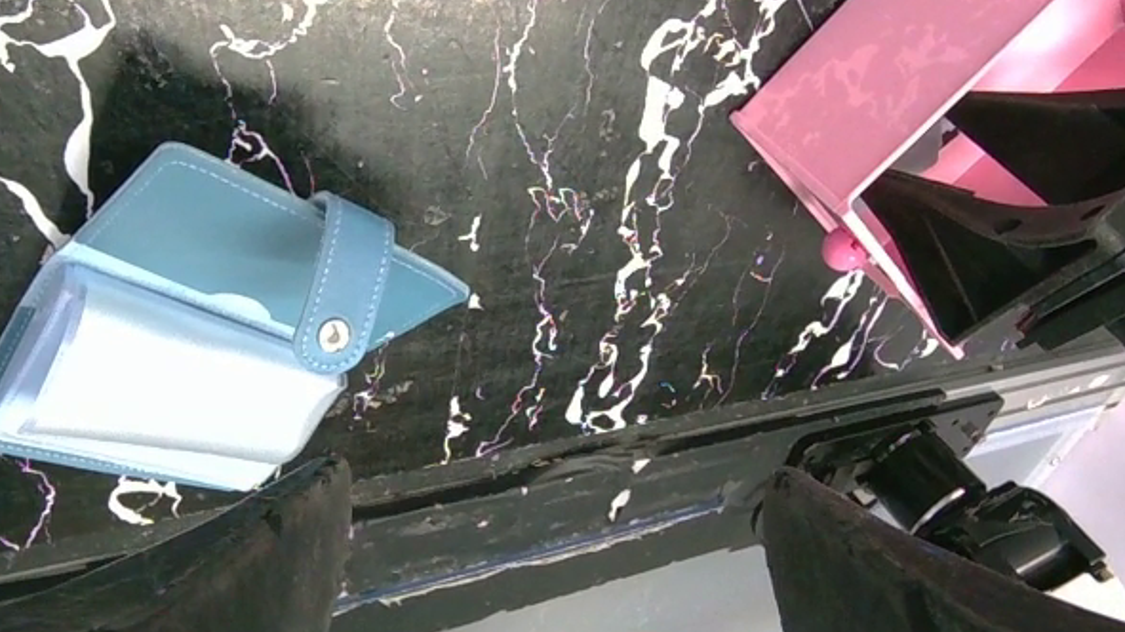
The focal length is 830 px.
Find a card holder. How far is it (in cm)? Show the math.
Position in the image: (225, 290)
Opposite edges: (78, 234), (298, 449)
Span in pixels = √((298 − 78)² + (449 − 234)²) = 308 px
True span ≈ 10.6 cm
Distance = focal length × true span / span in pixels = 830 × 10.6 / 308 = 28.6 cm
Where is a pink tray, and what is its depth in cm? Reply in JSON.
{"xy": [1015, 0], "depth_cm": 26.7}
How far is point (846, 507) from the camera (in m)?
0.12
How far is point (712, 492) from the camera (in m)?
0.54
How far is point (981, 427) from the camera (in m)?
0.64
